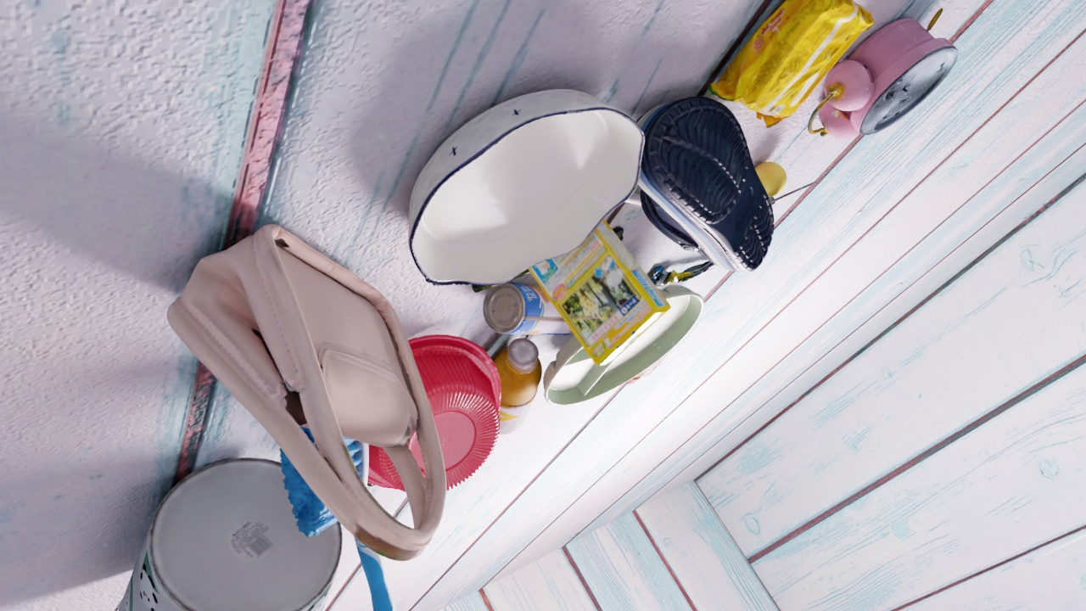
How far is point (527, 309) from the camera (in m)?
0.818
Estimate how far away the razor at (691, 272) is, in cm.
105.3
